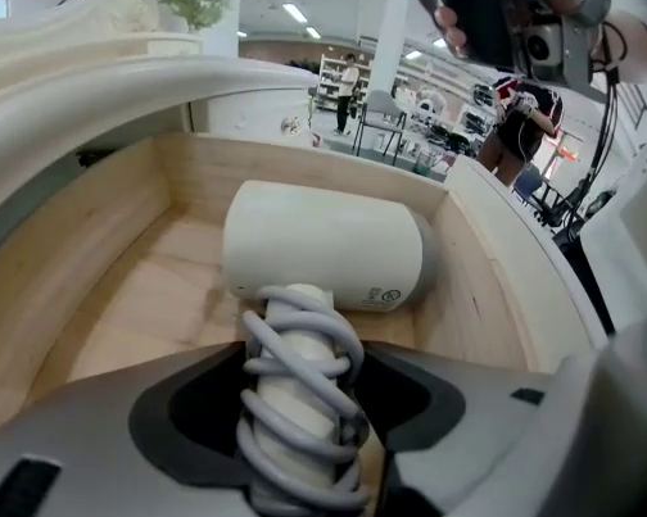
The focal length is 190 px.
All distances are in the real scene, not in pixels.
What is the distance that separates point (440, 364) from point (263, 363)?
6.5cm

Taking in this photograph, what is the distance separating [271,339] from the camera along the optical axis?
0.223 feet

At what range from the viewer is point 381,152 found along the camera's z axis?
2477 mm

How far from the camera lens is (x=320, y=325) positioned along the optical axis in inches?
2.93

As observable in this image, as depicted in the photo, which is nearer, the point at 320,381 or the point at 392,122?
the point at 320,381

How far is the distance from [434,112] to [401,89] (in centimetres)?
57.5

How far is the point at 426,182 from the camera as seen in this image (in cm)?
13.6

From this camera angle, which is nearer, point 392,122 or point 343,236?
point 343,236

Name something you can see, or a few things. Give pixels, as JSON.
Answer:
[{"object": "grey cord", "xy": [303, 368]}]

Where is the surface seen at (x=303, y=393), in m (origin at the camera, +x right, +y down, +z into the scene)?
(-0.006, 0.050, 0.063)

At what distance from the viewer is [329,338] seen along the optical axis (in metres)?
0.078

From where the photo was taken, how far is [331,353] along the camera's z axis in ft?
0.253

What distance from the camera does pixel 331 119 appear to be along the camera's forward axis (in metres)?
2.747

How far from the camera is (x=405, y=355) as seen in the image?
69 millimetres

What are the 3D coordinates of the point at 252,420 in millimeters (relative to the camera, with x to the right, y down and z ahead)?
(-27, 66, 62)

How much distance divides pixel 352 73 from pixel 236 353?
3290mm

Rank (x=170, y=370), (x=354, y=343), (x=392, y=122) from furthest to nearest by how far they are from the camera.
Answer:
(x=392, y=122) > (x=354, y=343) > (x=170, y=370)
